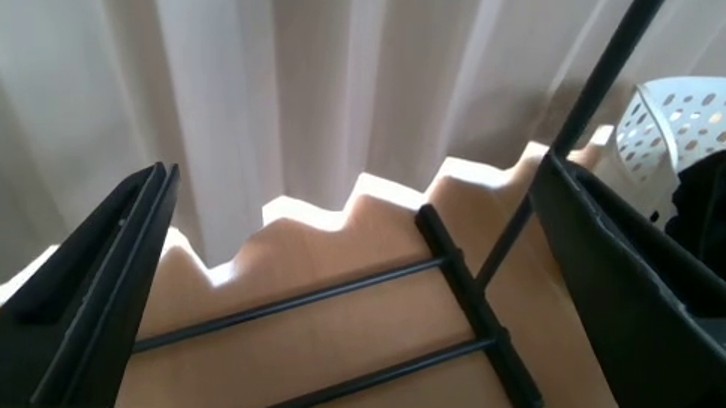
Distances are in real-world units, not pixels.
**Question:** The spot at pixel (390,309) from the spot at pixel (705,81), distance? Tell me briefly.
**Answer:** Estimated: 650 millimetres.

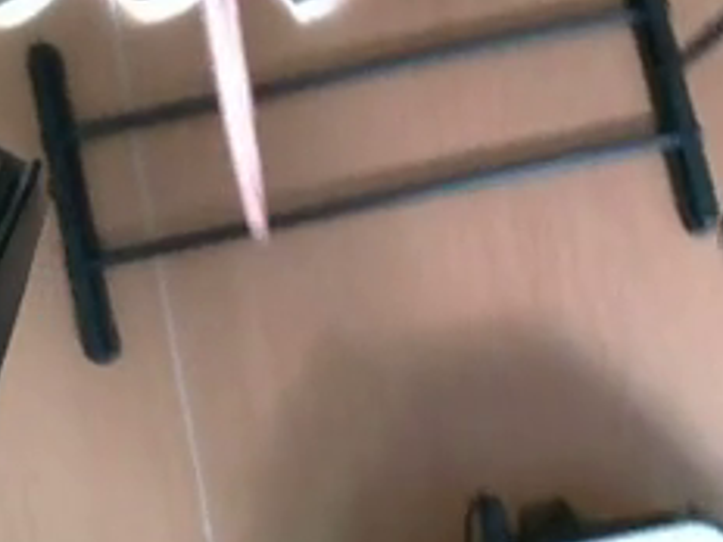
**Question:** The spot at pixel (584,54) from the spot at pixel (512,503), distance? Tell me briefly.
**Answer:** Estimated: 566 millimetres.

